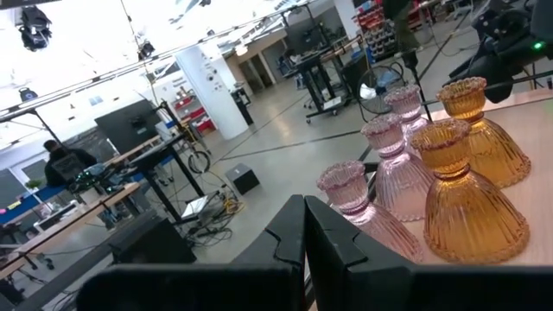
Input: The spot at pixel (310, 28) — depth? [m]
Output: 3.641 metres
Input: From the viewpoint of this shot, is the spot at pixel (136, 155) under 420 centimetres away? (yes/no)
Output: Yes
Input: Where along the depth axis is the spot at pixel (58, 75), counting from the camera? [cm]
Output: 388.8 centimetres
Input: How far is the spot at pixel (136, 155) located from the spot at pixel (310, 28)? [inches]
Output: 103.7 inches
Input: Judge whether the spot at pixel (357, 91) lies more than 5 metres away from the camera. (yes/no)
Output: No
